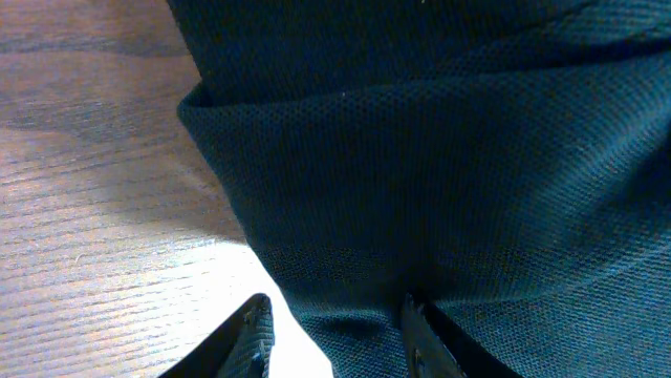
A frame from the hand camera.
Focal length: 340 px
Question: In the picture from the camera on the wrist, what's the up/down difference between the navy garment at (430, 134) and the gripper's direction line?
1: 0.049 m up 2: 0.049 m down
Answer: 1

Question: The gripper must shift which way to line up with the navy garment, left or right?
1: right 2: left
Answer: 1

